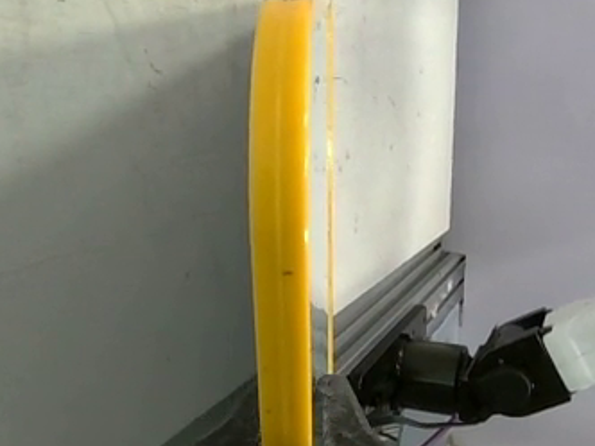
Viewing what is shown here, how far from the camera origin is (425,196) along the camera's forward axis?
27.27 inches

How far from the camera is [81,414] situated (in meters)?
0.251

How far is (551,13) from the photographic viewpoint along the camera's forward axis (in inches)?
30.43

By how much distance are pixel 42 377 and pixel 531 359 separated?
1.315 ft

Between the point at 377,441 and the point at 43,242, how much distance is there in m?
0.167

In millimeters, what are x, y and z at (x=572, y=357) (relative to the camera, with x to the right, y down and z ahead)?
(209, 101, 516)

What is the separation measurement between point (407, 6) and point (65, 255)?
435mm

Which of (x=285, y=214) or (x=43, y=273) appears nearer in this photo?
(x=285, y=214)

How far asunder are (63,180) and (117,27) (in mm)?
61

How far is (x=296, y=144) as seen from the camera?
0.256 feet

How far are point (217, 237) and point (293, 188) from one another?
26.0cm

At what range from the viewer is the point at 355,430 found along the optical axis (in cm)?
10.3

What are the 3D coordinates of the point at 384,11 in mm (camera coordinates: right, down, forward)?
(65, -156, 542)

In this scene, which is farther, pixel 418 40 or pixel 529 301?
pixel 529 301

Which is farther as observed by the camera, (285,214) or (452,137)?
(452,137)

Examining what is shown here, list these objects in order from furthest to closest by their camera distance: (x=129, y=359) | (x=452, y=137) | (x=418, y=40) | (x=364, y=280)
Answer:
(x=452, y=137), (x=418, y=40), (x=364, y=280), (x=129, y=359)

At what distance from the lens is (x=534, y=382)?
529 mm

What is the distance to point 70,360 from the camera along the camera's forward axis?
24.6 cm

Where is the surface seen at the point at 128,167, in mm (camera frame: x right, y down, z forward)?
(-64, -20, 273)

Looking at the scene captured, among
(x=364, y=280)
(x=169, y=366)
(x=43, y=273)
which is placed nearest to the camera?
(x=43, y=273)

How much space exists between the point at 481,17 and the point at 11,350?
2.301 ft

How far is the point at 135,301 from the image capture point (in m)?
0.279

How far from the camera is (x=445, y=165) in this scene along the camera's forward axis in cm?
76.9
